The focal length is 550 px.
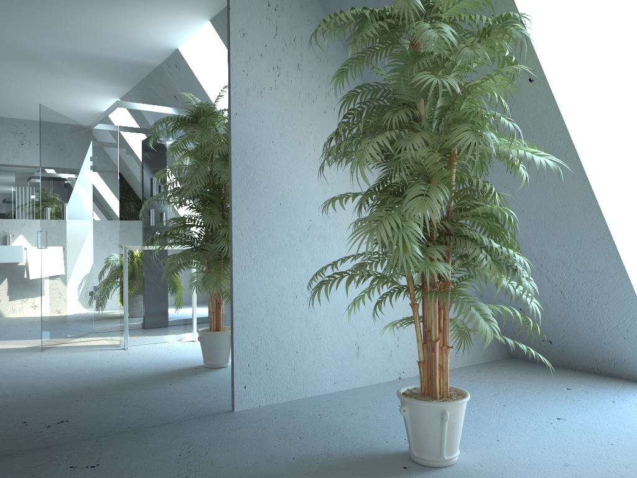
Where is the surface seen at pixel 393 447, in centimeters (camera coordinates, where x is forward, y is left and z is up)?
(231, -31, -87)

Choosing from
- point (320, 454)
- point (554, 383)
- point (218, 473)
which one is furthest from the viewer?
point (554, 383)

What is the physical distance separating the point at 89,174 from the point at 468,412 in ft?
7.05

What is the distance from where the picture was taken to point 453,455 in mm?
2111

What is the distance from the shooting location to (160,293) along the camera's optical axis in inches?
104

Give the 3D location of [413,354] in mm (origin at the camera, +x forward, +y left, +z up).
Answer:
(3549, -614, -742)

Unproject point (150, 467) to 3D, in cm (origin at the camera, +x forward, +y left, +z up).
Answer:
(213, 65, -88)

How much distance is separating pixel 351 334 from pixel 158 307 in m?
1.17

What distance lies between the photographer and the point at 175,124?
271 cm

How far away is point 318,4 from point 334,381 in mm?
2173

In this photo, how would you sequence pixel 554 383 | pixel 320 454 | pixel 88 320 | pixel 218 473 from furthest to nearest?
1. pixel 554 383
2. pixel 88 320
3. pixel 320 454
4. pixel 218 473

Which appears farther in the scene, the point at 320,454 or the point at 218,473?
the point at 320,454

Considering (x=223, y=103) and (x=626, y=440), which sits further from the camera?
(x=223, y=103)

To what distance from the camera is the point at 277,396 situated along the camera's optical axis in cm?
298

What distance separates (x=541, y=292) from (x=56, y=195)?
109 inches

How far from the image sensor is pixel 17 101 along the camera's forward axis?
91.6 inches

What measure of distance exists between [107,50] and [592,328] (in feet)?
10.1

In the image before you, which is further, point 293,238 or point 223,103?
point 293,238

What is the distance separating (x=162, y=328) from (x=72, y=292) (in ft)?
1.47

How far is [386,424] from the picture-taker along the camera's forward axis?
2.60 meters

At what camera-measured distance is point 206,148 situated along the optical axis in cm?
280

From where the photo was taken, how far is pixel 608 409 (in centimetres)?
280

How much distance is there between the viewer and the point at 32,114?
236 centimetres
